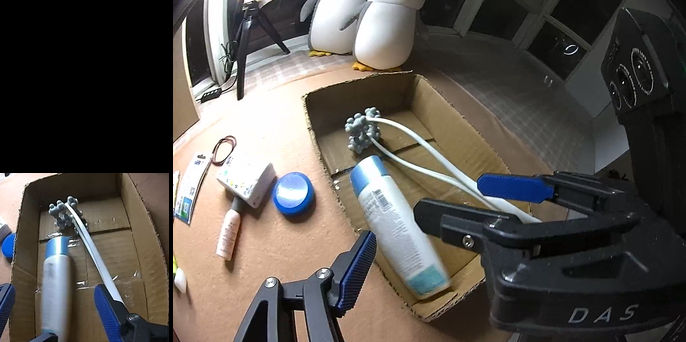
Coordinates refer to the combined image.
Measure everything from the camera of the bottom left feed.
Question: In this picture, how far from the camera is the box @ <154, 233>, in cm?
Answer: That's 16 centimetres.

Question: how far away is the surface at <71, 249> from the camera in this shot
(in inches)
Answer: 9 inches or so.

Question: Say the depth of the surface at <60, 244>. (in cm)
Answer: Looks like 21 centimetres.

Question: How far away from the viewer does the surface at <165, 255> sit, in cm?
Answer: About 22 centimetres.

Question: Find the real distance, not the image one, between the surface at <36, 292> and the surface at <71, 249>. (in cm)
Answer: Best guess: 8 centimetres.

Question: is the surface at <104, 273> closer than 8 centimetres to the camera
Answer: No.

